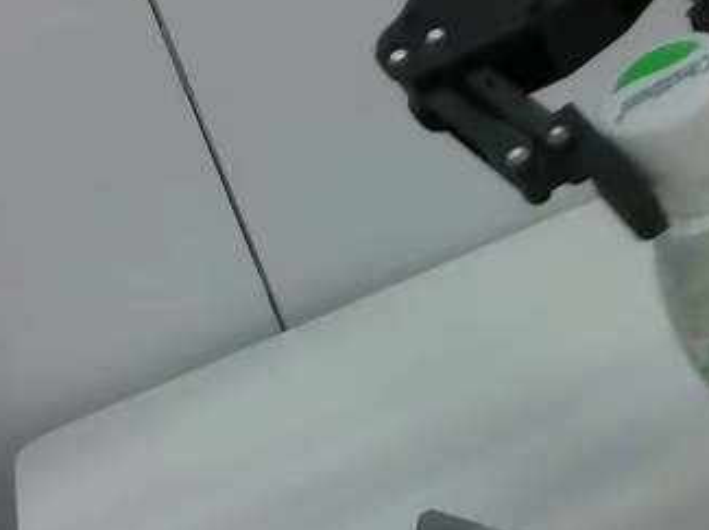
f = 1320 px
Question: Order the surface at (195, 232) and the surface at (568, 326) by distance to the camera: which is closest?
Answer: the surface at (568, 326)

Question: what depth is the surface at (64, 193) at
Measure in cm.
Answer: 84.4 cm

Question: What's the as-the-crow-flies distance from the surface at (334, 64) to the surface at (121, 221), in cm?
Answer: 17.3 cm

Question: Give me the range from the camera to the surface at (49, 162). Measure in cm.
Answer: 83.9 cm

Question: How distant is the surface at (537, 16) from the surface at (64, 193), in cm?
Answer: 57.4 cm

